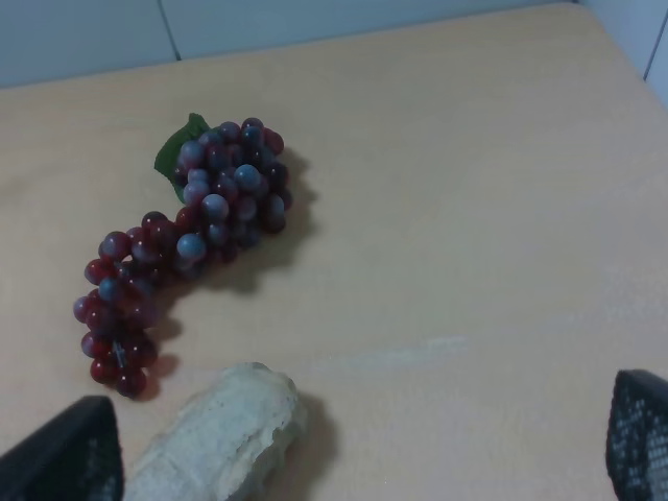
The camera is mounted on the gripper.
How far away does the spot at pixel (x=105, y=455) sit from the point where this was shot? approx. 0.112 m
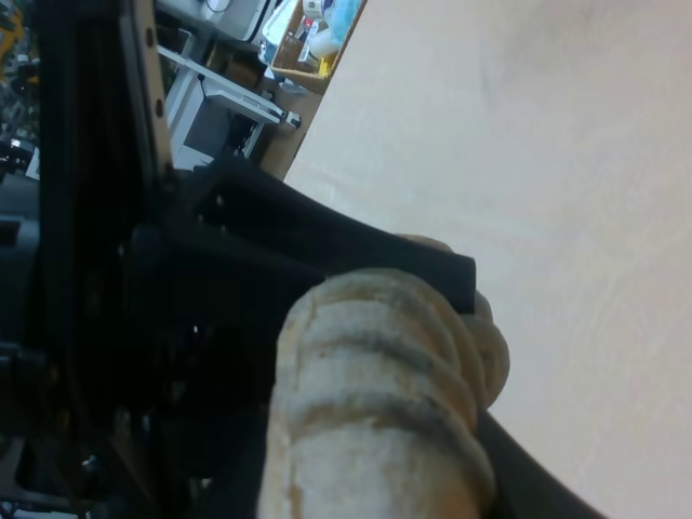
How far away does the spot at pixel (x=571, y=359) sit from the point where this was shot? approx. 0.352 m
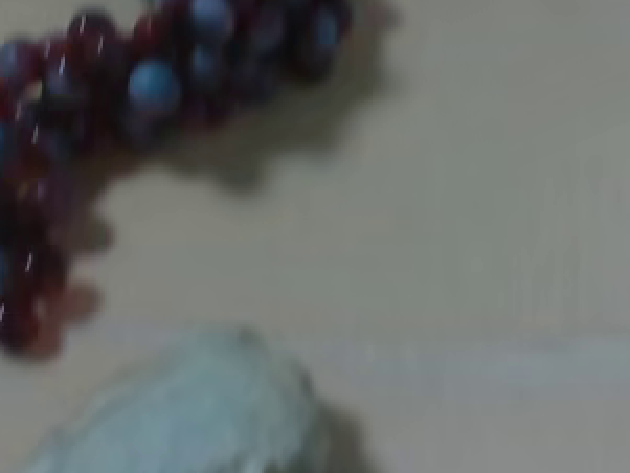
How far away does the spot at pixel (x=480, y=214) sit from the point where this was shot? approx. 0.463 m
